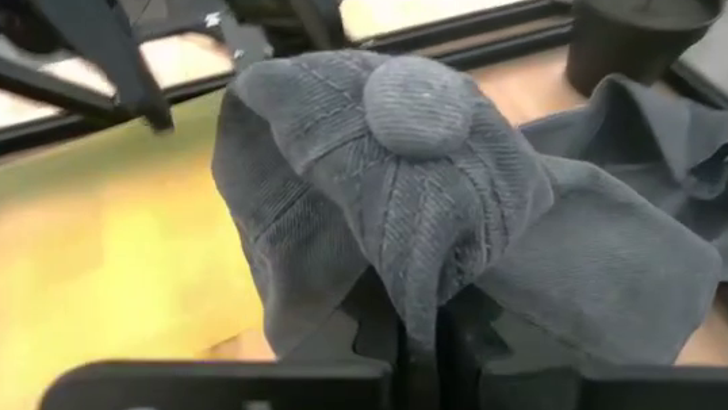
### Need depth of point 401,103 from the camera.
Options: 7.8 centimetres | 14.7 centimetres | 27.9 centimetres
7.8 centimetres

### Distance of point 638,41 relative to point 497,213?
Options: 80.5 centimetres | 38.7 centimetres | 8.9 centimetres | 18.6 centimetres
38.7 centimetres

### Quick one: depth of point 689,43?
Options: 178.4 centimetres | 81.9 centimetres | 17.2 centimetres | 37.6 centimetres
37.6 centimetres

### the depth at point 497,213?
Options: 8.4 centimetres | 17.4 centimetres | 36.1 centimetres | 74.8 centimetres
8.4 centimetres

### Could you estimate how far point 326,344 is from the camera?
Options: 0.7 centimetres | 3.0 centimetres | 1.5 centimetres | 6.3 centimetres
6.3 centimetres

### Which is farther from the spot the photo was taken from, point 356,73 or point 559,12?
Options: point 559,12 | point 356,73
point 559,12

### Compute the depth of point 638,41 in camera coordinates.
Options: 20.7 centimetres | 37.5 centimetres | 123.7 centimetres | 68.1 centimetres
37.5 centimetres

